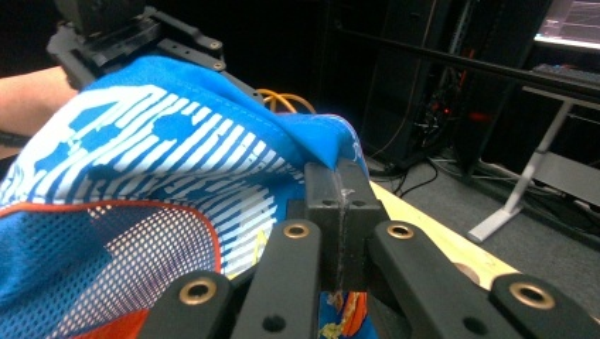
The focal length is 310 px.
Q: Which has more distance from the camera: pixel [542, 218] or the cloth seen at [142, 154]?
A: Pixel [542, 218].
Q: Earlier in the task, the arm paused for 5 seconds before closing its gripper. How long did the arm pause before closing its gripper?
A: It paused for 5 seconds.
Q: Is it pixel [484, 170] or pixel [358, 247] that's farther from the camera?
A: Pixel [484, 170].
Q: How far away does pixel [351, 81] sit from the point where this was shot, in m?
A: 1.670 m.
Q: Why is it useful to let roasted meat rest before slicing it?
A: Resting helps the meat keep more of its juices when it is cut.
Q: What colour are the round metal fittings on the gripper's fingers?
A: Gold or brass
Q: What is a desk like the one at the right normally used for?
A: It is used for working at and for holding things such as a computer.
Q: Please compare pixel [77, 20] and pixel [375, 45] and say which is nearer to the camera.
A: Pixel [77, 20].
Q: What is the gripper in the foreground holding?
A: A piece of fabric
